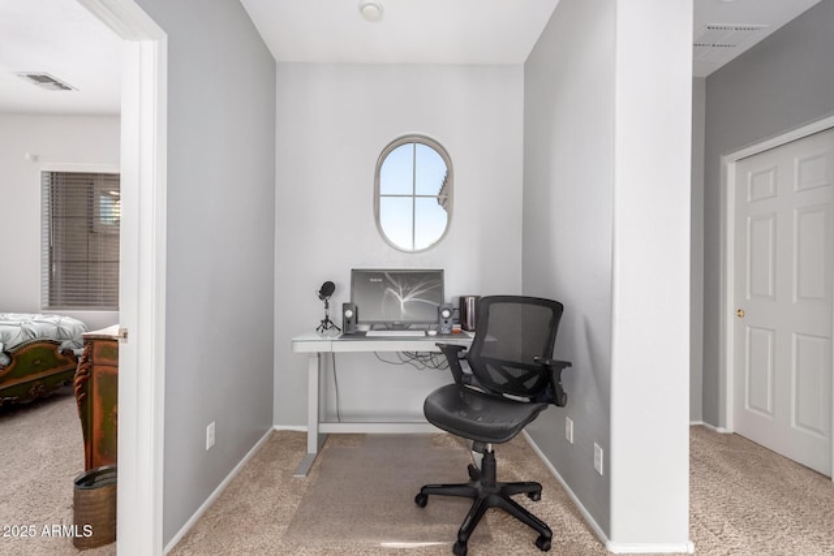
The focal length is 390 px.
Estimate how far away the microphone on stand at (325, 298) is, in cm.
275.0
